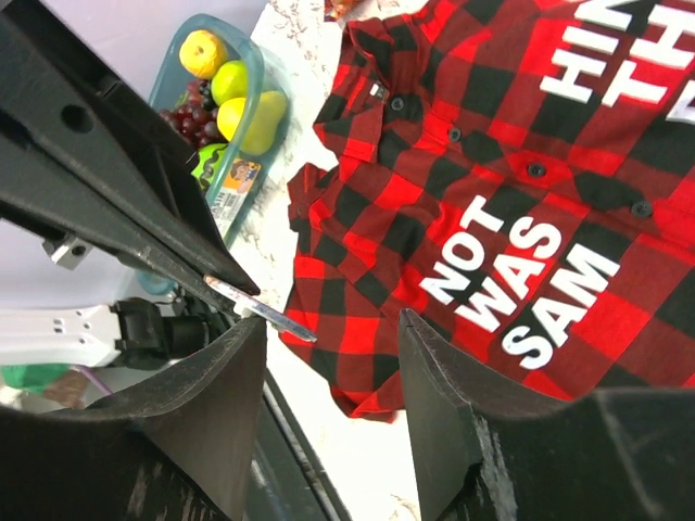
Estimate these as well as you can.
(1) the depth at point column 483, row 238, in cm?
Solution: ~36.4 cm
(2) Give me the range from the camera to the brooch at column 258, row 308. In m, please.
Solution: ~0.145 m
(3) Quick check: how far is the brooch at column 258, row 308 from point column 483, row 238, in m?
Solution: ~0.265 m
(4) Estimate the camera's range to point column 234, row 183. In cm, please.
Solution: ~53.3 cm
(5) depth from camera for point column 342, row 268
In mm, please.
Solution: ~454 mm
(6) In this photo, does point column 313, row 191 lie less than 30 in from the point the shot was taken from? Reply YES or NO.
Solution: YES
